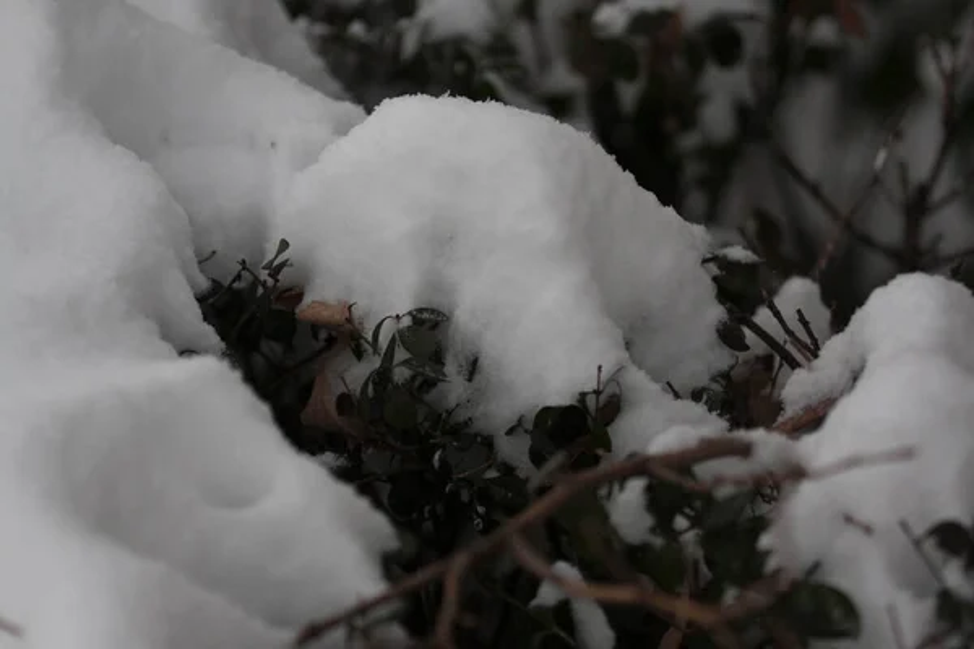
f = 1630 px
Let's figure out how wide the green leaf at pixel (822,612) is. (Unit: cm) 1.7
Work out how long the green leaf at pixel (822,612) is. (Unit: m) 0.024
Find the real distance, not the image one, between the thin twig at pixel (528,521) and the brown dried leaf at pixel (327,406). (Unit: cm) 14.1
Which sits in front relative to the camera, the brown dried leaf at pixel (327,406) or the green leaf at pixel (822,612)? green leaf
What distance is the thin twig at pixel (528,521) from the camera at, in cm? 47.9
